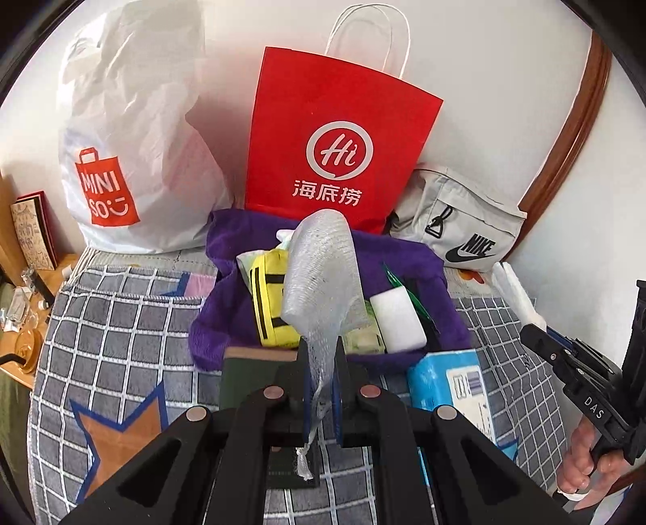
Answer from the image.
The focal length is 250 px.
Any idea how wide the white sponge block at [400, 327] is? (Unit: cm)

I'd put it at 5 centimetres.

Out of the purple towel at [225, 321] and the white sponge block at [400, 327], which one is the farther away?

The farther one is the white sponge block.

Taking depth into account, what's the distance between the white Miniso plastic bag at [142, 181] and the white sponge block at [400, 327]? (Unit: cm)

33 centimetres or so.

